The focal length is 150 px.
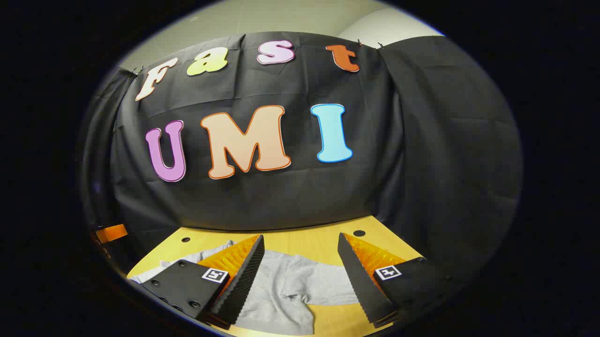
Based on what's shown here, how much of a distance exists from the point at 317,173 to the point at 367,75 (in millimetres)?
773

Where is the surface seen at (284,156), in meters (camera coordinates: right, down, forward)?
(-0.068, -0.077, 0.645)

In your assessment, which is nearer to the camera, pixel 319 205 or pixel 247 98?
pixel 247 98

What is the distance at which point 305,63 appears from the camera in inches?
23.59

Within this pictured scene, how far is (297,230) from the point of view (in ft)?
2.32

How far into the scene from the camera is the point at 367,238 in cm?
53.7

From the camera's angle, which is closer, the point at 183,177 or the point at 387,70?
the point at 183,177

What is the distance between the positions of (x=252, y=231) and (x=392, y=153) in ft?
2.90

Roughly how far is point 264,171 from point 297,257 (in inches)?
16.50

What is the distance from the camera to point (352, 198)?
2.359 ft

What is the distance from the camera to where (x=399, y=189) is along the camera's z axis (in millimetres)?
760

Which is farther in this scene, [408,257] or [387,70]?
[387,70]

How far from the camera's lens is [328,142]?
0.67 m

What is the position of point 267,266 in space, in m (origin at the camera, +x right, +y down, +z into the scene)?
(-0.111, 0.363, 0.410)

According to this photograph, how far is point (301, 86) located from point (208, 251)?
2.974 ft

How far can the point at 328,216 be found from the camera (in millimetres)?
731

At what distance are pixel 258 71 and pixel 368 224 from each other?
1022mm

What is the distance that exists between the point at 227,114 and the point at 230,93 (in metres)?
0.12

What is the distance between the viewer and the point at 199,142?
0.55m

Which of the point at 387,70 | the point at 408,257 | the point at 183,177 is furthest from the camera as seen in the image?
the point at 387,70

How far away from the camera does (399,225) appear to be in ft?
2.55

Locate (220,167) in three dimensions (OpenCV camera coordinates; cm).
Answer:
(-35.1, -2.4, 59.5)

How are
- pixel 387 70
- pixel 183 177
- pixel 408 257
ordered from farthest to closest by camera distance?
pixel 387 70 > pixel 183 177 > pixel 408 257
